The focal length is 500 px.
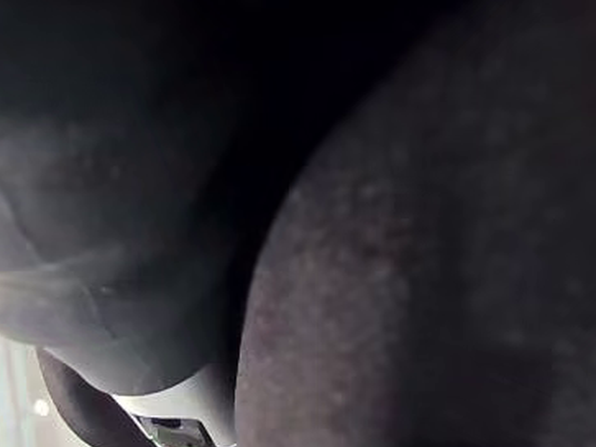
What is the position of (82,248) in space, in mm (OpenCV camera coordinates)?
(-28, 3, 62)

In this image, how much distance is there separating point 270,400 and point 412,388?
0.073 feet

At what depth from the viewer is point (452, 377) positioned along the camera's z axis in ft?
0.216

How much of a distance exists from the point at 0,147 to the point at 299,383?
51 millimetres

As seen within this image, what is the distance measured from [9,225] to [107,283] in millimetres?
16

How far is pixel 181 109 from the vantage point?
5.9cm

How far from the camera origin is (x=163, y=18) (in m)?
0.053

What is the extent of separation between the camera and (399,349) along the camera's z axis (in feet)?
0.219

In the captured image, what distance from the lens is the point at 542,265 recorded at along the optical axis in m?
0.064

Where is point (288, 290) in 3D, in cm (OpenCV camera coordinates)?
(-0.1, 1.0, 7.2)

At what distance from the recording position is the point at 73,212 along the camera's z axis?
2.29 inches

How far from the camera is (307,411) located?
0.236 ft

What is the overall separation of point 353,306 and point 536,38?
0.123 feet

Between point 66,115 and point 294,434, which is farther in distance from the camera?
point 294,434

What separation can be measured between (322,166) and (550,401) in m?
0.040

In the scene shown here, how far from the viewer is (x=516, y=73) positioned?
0.062 metres

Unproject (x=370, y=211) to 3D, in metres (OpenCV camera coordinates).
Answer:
(0.009, -0.001, 0.066)

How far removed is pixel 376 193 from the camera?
0.065 meters
